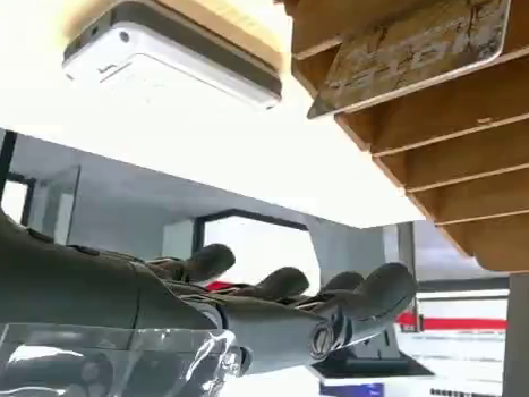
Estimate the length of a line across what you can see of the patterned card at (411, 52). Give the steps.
True span ≈ 5.4 cm
Edges: (316, 95), (510, 9)
Apparent span = √((510 - 316)² + (95 - 9)²) = 212 px
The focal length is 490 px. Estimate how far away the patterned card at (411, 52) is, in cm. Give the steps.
Distance = focal length · true span / apparent span = 490 · 5.4 / 212 = 12.5 cm
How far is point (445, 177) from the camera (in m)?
0.189
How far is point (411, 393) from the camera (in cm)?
649.5
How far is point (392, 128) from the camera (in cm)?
18.5
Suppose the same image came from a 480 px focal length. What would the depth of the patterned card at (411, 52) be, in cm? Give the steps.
Distance = focal length · true span / apparent span = 480 · 5.4 / 212 = 12.2 cm
